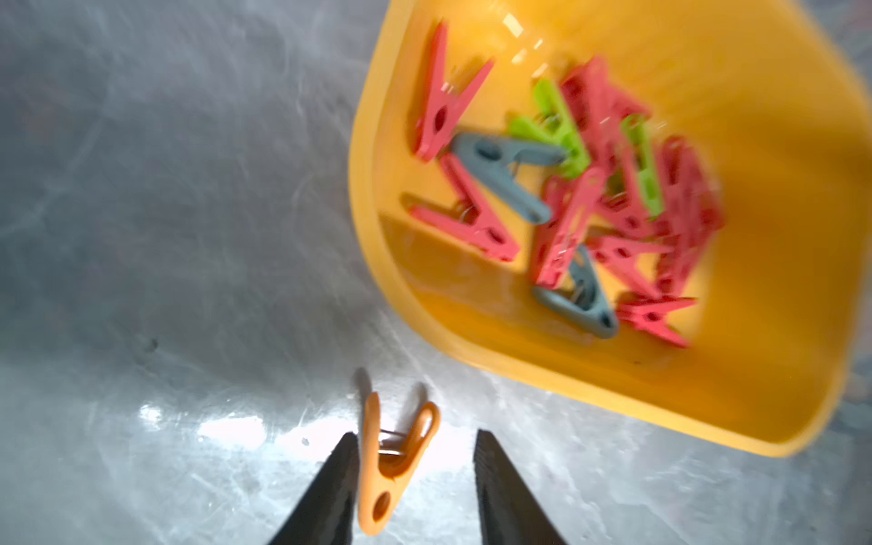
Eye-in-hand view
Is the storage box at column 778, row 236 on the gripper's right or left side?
Right.
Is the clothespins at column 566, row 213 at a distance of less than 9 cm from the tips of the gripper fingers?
No.
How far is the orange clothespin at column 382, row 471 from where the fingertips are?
5.1 cm.
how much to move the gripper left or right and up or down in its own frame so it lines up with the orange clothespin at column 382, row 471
Left by 1.7 cm, then down by 4.4 cm.
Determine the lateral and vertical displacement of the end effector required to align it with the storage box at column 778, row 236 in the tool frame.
Right by 19.1 cm, then up by 3.1 cm.
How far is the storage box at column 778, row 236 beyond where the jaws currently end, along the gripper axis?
9.2 cm.
